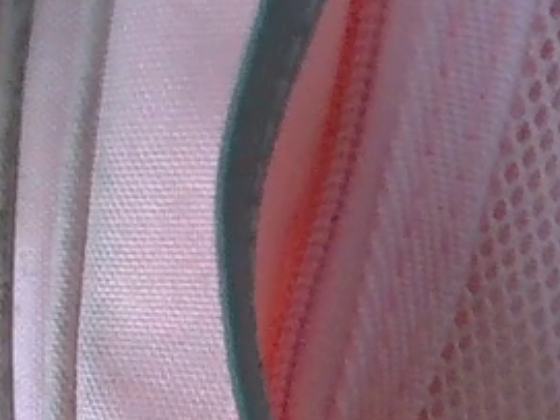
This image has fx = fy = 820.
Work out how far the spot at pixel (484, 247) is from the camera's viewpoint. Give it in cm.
Roughly 8.5 cm.
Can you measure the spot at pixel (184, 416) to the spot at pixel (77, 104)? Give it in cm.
Roughly 4.2 cm.
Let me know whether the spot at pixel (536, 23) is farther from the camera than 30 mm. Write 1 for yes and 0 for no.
1
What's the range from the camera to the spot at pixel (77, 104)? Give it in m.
The spot at pixel (77, 104) sits about 0.106 m away.
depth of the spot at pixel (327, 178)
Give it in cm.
It's about 8.8 cm away.
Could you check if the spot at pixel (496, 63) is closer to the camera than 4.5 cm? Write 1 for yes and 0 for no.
0
